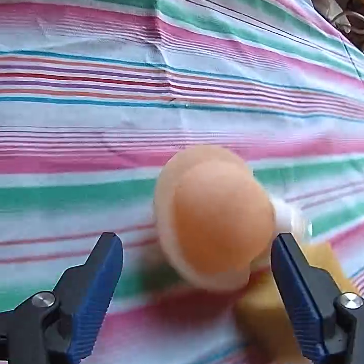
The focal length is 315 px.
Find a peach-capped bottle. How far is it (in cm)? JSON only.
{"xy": [213, 217], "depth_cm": 13.8}
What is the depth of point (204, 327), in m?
0.146
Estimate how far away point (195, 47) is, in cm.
22.7
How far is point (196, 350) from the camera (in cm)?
13.8
